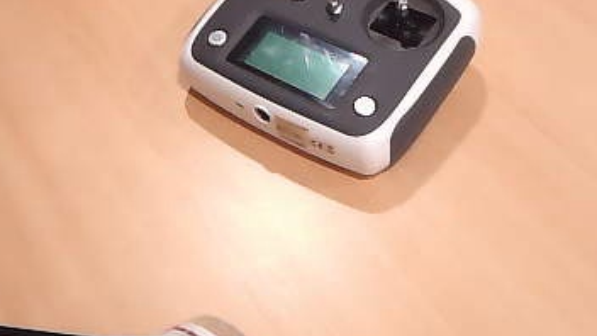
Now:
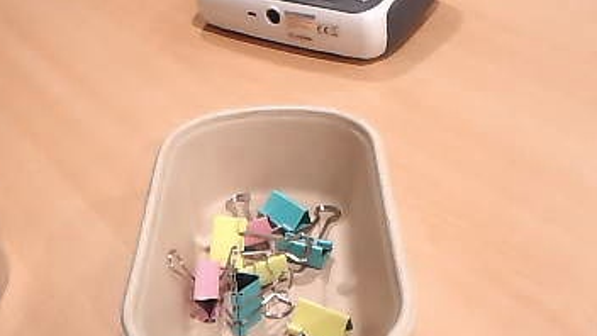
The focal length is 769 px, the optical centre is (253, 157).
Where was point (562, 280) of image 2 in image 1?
out of view
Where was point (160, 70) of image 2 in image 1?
[136, 167]
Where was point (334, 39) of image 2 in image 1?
[331, 155]
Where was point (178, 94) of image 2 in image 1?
[154, 214]
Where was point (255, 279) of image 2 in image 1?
out of view
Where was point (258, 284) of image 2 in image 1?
out of view
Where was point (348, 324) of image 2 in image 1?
out of view
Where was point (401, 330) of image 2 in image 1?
out of view
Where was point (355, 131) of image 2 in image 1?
out of view
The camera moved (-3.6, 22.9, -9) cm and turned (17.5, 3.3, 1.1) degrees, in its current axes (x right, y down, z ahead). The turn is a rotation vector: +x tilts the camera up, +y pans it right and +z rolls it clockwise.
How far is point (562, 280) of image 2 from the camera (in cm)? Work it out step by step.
In image 1: out of view, so can't triangulate
Depth ≈ 36.8 cm
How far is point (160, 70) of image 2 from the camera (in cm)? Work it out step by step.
In image 1: (136, 167)
Lens distortion: small
With the camera's turn undone = (136, 167) rotated by (-17.5, -3.3, -1.1) degrees = (85, 415)
Shift in y = 415 − 70 = 345 px
Pixels from centre = 415 − 157 = 258 px
Depth = (focal length × move down − pixels from centre × move ahead) ÷ shift = (769 × 22.9 − 258 × (-9)) ÷ 345 = (17610.1 − (-2322)) ÷ 345 = 19932.1 ÷ 345 = 57.8 cm
